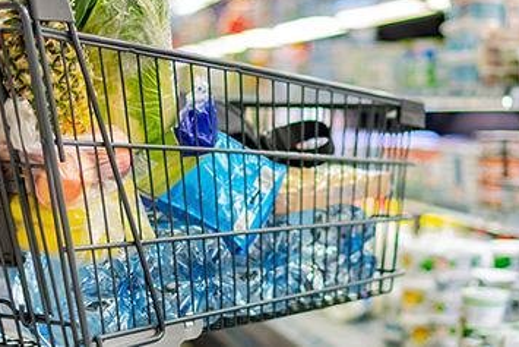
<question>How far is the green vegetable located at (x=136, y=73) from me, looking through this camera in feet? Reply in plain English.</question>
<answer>Maybe 8.1 feet.</answer>
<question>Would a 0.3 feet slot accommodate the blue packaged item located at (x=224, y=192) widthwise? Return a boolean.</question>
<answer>False</answer>
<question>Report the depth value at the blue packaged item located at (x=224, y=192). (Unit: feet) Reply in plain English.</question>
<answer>Looks like 8.4 feet.</answer>
